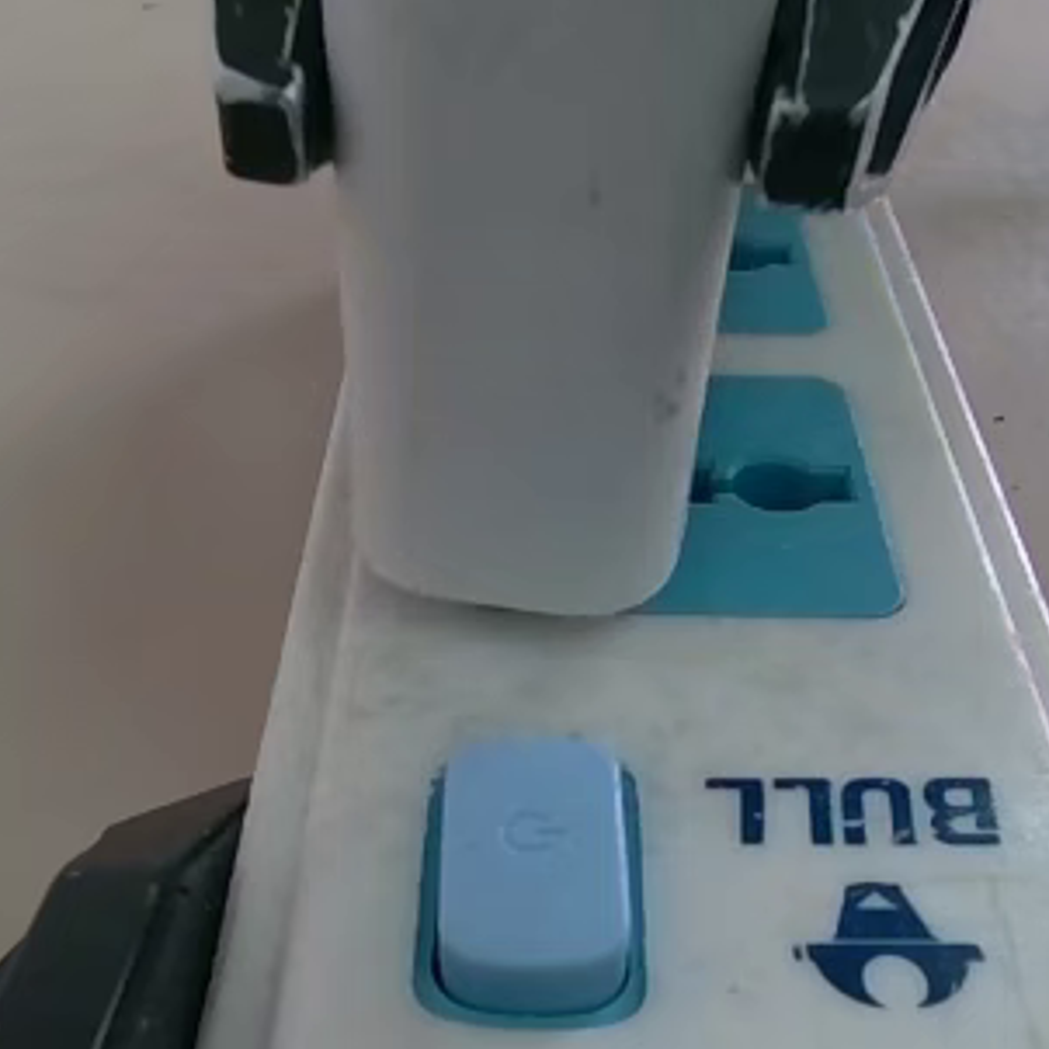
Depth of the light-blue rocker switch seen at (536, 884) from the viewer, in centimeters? Depth: 8.1 centimeters.
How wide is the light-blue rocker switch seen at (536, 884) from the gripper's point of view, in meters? It's about 0.012 meters across.
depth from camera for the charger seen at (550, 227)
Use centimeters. The depth is 7.9 centimeters.
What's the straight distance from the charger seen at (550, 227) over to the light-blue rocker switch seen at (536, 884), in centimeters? 3.8 centimeters
